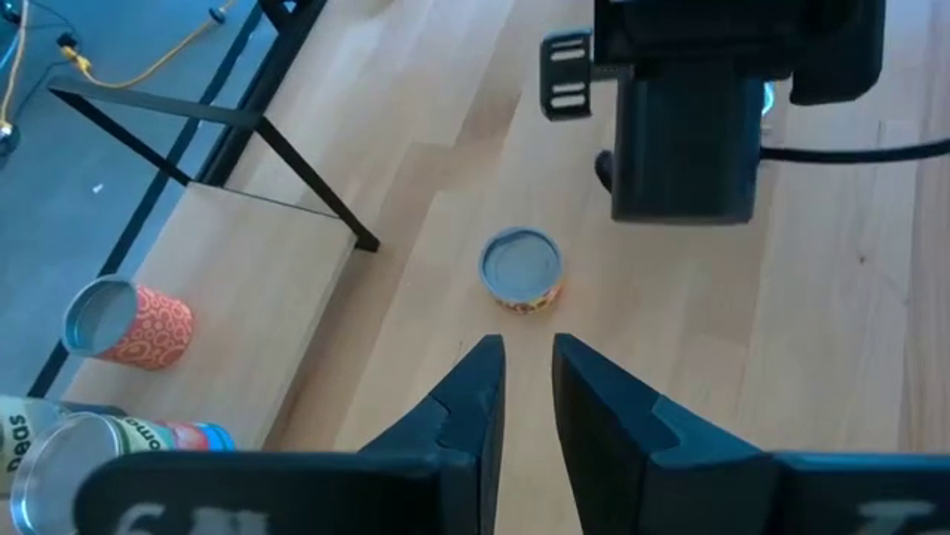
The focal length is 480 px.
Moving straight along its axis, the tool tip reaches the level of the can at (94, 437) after 12.9 cm.
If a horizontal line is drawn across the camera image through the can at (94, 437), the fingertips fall above it.
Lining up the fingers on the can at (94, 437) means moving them 23.4 cm left and 12.9 cm down.
